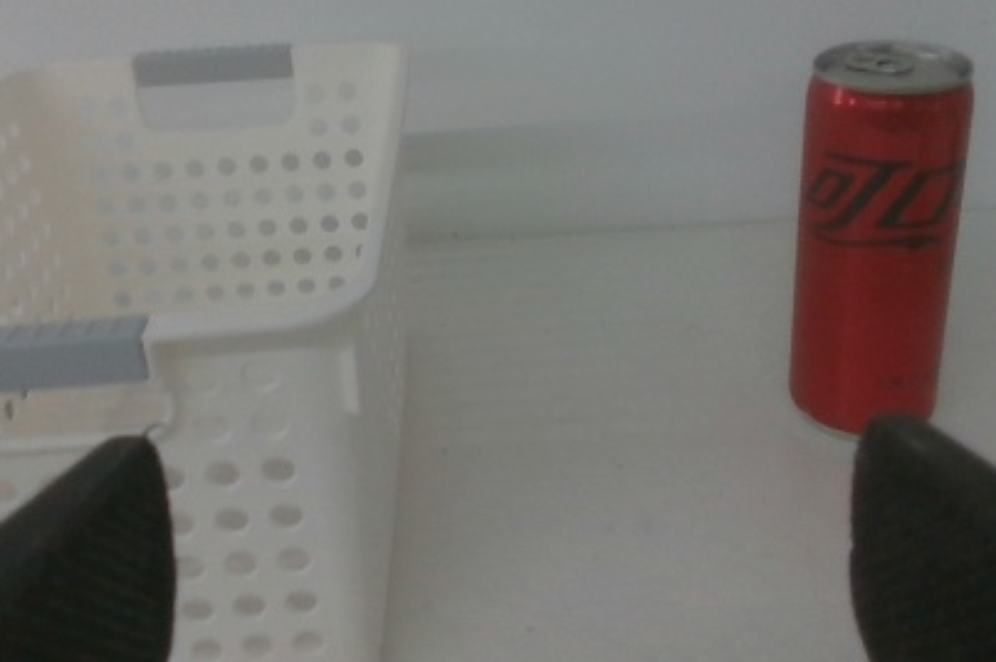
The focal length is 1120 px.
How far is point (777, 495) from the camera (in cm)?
41.8
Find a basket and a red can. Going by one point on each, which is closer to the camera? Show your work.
Basket: at (280, 230), depth ≈ 53.9 cm
Red can: at (883, 238), depth ≈ 39.4 cm
Compare the depths: 39.4 < 53.9
Closer to the camera: red can
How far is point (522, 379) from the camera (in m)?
0.505
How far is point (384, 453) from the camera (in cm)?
38.9
